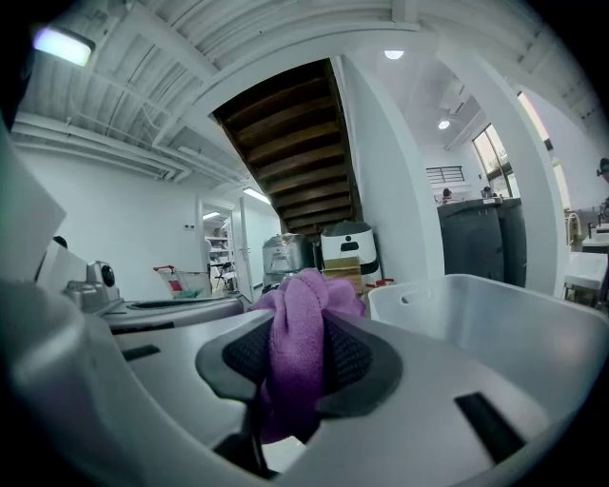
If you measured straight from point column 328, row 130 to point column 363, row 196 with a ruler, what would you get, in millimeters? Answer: It comes to 1004 millimeters.
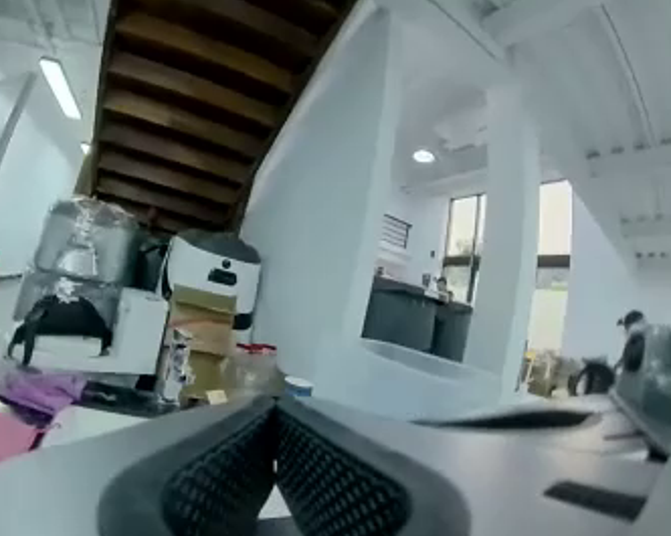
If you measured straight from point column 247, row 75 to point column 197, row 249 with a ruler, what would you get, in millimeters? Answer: It comes to 1116 millimeters.
